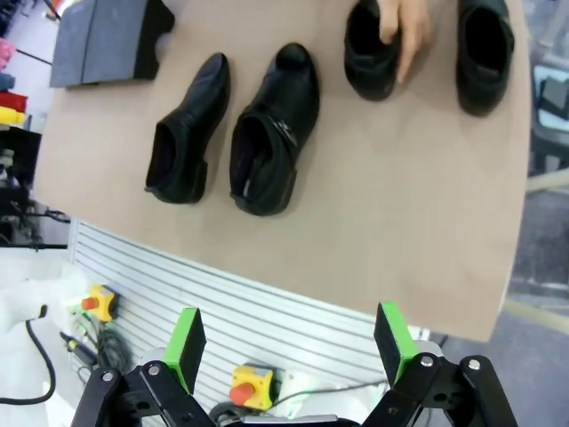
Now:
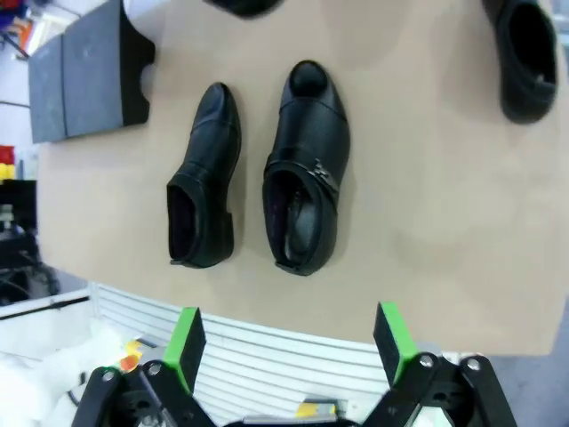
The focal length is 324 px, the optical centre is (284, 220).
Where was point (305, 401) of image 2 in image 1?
[244, 364]
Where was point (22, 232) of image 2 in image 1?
[17, 185]
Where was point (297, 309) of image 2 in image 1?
[248, 255]
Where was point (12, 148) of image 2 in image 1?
[25, 98]
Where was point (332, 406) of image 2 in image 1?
[270, 372]
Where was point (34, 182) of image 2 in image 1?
[39, 135]
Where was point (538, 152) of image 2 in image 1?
[488, 143]
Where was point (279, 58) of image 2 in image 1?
[274, 40]
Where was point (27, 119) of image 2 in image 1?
[46, 75]
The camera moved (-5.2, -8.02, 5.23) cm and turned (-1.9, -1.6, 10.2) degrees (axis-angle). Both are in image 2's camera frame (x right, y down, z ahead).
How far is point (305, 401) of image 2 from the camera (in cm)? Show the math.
Same point in image 1: (244, 364)
Lens distortion: too large to triangulate
Depth ≈ 60.4 cm
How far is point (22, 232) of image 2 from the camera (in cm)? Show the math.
Same point in image 1: (17, 185)
Lens distortion: too large to triangulate
Depth ≈ 241.1 cm
